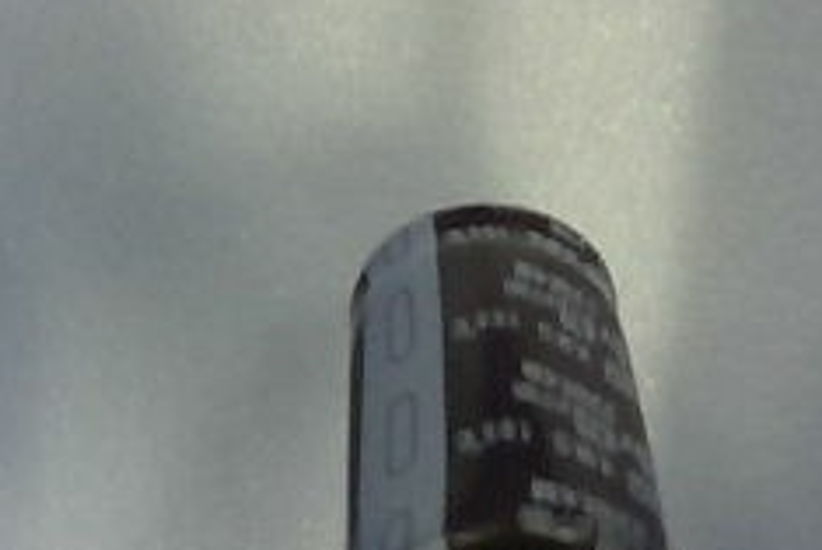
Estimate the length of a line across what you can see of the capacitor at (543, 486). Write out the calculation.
Actual span ≈ 2.7 cm
Edges: (351, 486), (652, 486)
Apparent span = 652 − 351 = 301 px
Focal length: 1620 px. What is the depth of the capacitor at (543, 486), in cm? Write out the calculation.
Distance from the camera = focal length × actual span ÷ apparent span = 1620 × 2.7 ÷ 301 = 14.5 cm
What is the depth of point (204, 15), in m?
0.20
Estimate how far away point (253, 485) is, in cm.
21.0
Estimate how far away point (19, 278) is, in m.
0.20
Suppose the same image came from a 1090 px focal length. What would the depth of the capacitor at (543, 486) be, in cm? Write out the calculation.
Distance from the camera = focal length × actual span ÷ apparent span = 1090 × 2.7 ÷ 301 = 9.8 cm
